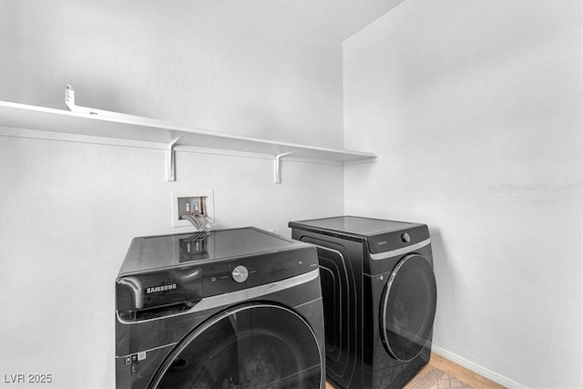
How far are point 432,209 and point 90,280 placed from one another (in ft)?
6.44

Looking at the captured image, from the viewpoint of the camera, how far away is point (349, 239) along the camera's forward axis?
1.28 metres

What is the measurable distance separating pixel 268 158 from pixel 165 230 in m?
0.79

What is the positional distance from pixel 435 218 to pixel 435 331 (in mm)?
757

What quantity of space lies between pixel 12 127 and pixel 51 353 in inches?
38.2

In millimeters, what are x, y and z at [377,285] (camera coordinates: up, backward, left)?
(-430, -1193, -407)

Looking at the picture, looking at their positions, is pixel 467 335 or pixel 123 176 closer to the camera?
pixel 123 176

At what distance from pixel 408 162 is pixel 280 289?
4.54 feet

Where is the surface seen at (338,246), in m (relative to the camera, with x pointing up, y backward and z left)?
(-0.28, -1.35, -0.25)

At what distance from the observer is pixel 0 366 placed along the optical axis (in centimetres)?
101

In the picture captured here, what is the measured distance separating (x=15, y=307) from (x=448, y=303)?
2.22 meters

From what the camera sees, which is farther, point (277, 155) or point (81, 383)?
point (277, 155)

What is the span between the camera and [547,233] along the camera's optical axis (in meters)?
1.24

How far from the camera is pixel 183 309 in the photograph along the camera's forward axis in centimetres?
72

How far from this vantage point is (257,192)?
1726mm

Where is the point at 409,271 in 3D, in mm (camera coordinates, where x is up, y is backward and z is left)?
(-411, -1339, -625)

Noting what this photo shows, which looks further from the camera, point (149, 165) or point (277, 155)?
point (277, 155)

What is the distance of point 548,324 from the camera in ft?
4.08

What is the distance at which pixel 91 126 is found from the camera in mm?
1045

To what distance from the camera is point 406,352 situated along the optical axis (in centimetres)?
135

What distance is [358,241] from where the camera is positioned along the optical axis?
1232mm
